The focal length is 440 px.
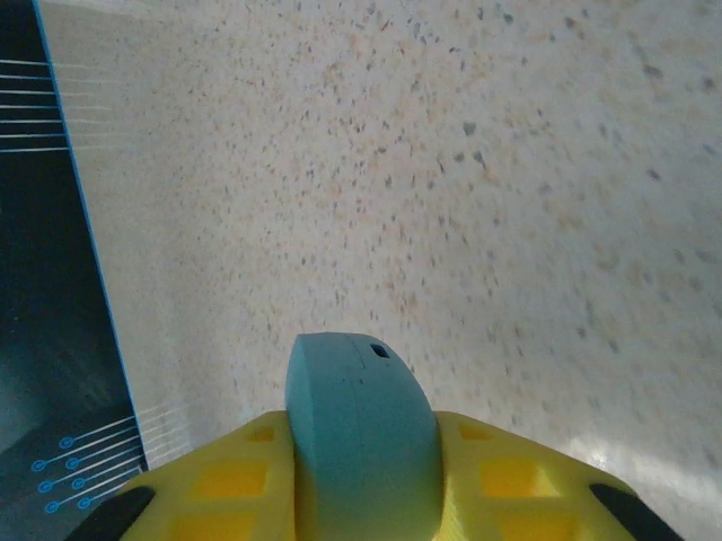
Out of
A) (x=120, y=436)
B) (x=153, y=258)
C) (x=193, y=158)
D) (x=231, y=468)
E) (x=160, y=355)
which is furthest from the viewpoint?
(x=120, y=436)

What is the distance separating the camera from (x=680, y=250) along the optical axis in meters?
0.098

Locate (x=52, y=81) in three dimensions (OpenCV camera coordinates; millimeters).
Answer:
(-429, -268, 604)

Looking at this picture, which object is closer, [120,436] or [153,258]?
[153,258]

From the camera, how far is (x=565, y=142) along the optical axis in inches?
4.40

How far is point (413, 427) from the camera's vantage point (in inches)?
3.13

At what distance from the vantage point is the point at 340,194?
184 mm

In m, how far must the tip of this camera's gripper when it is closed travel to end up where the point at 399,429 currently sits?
0.017

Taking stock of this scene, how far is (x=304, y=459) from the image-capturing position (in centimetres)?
7.4

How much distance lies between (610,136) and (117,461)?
0.841 meters

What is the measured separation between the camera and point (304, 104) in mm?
187

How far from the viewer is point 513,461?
0.229 ft

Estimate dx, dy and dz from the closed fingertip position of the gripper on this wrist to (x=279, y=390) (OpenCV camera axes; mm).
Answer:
(-52, 36, 175)

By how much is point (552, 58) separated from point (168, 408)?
1.668 ft

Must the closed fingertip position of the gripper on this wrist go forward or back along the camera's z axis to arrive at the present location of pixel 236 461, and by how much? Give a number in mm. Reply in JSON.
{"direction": "back", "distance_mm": 22}

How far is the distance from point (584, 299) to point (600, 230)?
0.019 metres

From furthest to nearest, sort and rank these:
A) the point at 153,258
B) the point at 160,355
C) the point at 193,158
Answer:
1. the point at 160,355
2. the point at 153,258
3. the point at 193,158

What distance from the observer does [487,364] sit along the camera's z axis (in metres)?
0.146

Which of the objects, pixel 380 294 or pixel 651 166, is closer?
pixel 651 166

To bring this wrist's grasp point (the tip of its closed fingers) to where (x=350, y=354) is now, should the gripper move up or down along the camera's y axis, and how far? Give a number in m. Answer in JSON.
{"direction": "up", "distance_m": 0.018}

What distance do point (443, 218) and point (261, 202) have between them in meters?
0.120

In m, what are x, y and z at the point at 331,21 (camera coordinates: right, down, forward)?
(-0.012, -0.095, 0.164)

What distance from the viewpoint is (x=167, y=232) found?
14.08 inches

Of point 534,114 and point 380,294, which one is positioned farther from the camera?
point 380,294

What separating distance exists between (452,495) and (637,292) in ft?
0.246

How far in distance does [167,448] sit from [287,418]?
0.544 meters

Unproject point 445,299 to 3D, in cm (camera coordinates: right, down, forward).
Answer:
(2.9, 0.8, 15.4)
